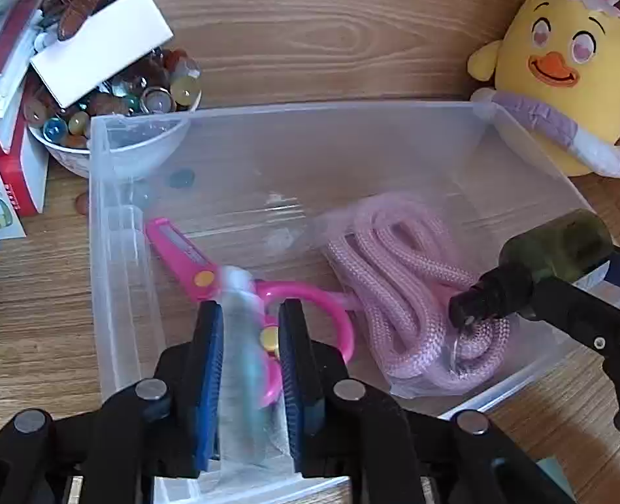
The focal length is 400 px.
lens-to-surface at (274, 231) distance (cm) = 23.4
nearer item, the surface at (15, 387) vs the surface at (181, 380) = surface at (181, 380)
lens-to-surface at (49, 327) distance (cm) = 17.0
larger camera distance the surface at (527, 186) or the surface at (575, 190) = surface at (527, 186)
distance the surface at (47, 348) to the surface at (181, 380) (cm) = 12.8
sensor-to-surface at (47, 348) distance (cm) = 16.3
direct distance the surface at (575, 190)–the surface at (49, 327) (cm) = 30.5
